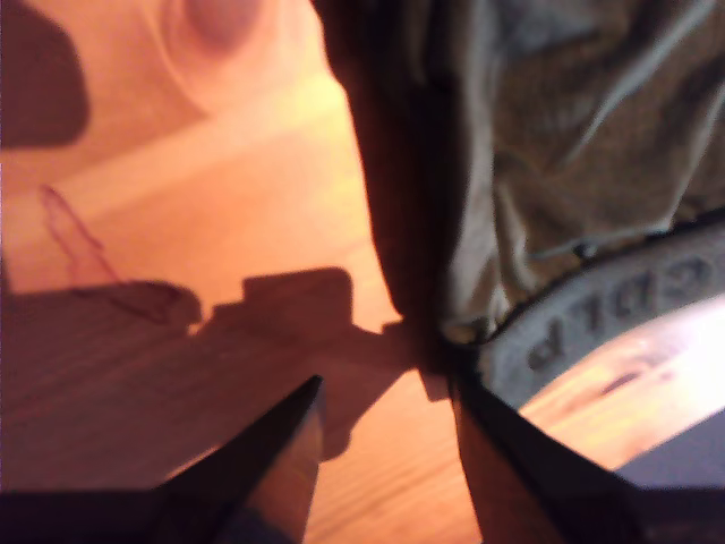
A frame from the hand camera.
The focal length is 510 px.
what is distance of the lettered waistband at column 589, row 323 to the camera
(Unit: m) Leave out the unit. 0.162
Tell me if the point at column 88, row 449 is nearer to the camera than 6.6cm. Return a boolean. false
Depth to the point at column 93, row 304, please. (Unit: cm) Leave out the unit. 11.9
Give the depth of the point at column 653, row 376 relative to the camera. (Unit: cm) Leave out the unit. 19.2
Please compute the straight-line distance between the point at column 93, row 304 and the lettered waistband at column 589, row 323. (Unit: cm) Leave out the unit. 14.0
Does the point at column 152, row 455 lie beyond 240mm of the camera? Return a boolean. false
